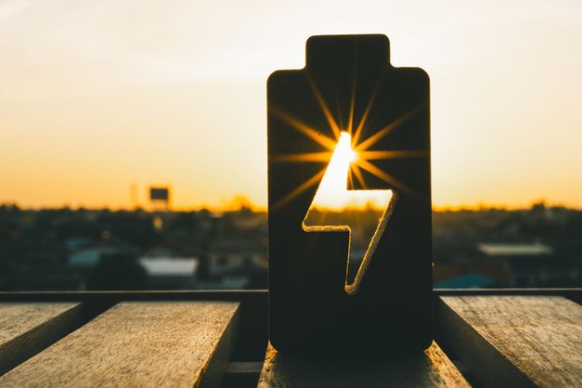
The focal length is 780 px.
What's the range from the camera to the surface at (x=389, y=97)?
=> 34.7 cm
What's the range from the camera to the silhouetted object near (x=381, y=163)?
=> 34.6 cm
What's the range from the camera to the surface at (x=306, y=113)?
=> 34.7 cm
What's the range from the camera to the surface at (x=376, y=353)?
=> 34.1 cm
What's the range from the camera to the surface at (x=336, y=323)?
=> 34.3 cm
